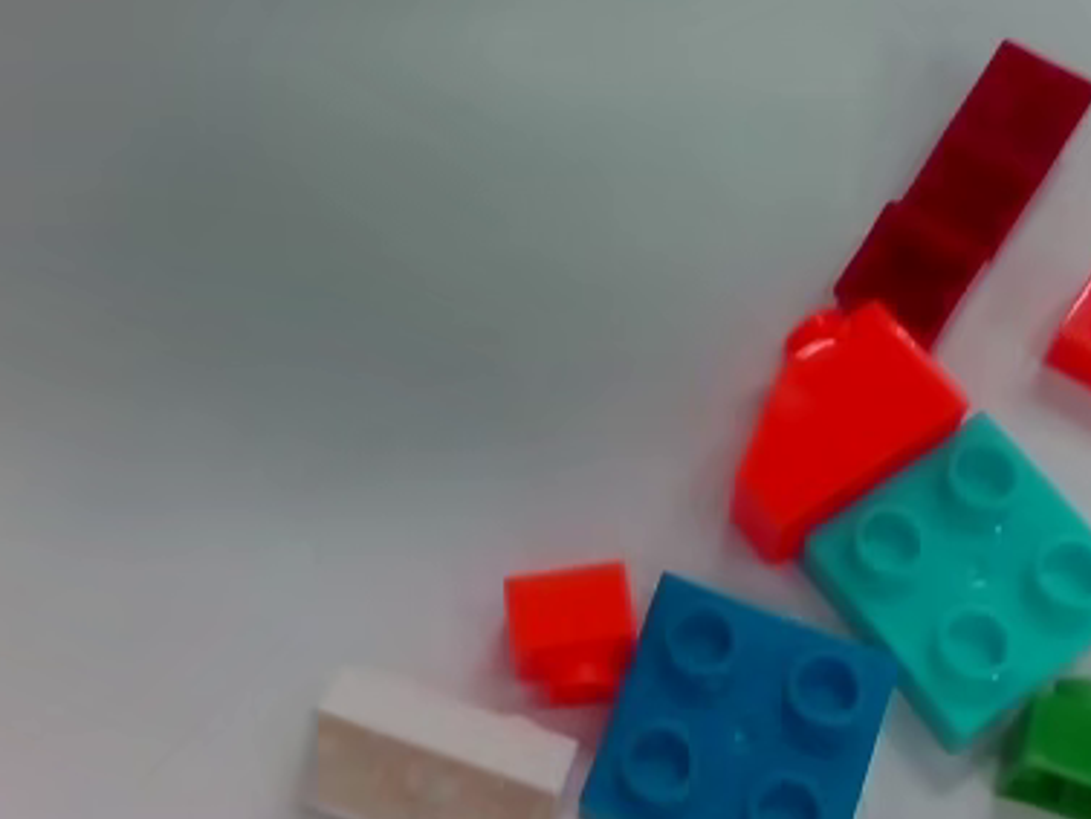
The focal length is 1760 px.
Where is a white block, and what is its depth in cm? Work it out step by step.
Location: (432, 779)
Edges: (314, 728), (559, 818)
Size in the image = sqrt((559 - 314)^2 + (818 - 728)^2) = 261 px
Physical size ≈ 3.1 cm
Distance = focal length * physical size / size in the image = 1760 * 3.1 / 261 = 20.9 cm
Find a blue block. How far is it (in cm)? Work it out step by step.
Location: (736, 759)
Edges: (618, 698), (859, 788)
Size in the image = sqrt((859 - 618)^2 + (788 - 698)^2) = 257 px
Physical size ≈ 3.0 cm
Distance = focal length * physical size / size in the image = 1760 * 3.0 / 257 = 20.5 cm
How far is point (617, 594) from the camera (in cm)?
21.8
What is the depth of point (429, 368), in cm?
24.9
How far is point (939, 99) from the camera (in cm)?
26.7
